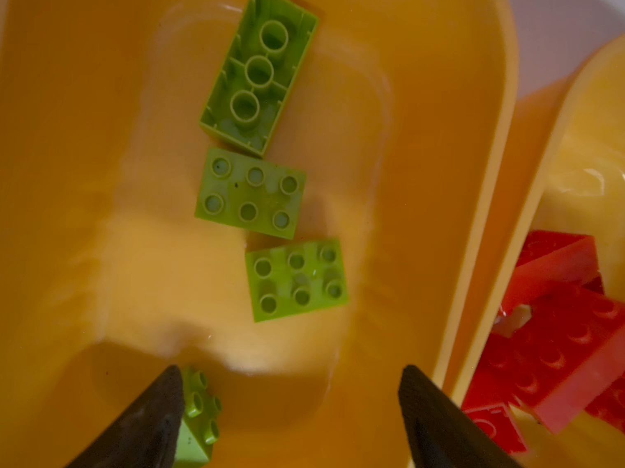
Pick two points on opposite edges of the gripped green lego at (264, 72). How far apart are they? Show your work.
Actual span ≈ 3.1 cm
Opposite edges: (226, 56), (293, 84)
Span in the image = √((293 − 226)² + (84 − 56)²) = 73 px
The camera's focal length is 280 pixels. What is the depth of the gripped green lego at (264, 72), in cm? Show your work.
Distance = focal length × actual span ÷ span in the image = 280 × 3.1 ÷ 73 = 11.9 cm
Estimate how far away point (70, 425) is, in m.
0.131
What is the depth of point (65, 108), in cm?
9.9
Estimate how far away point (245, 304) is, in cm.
15.5
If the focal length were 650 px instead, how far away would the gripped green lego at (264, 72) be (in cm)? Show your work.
Distance = focal length × actual span ÷ span in the image = 650 × 3.1 ÷ 73 = 27.6 cm
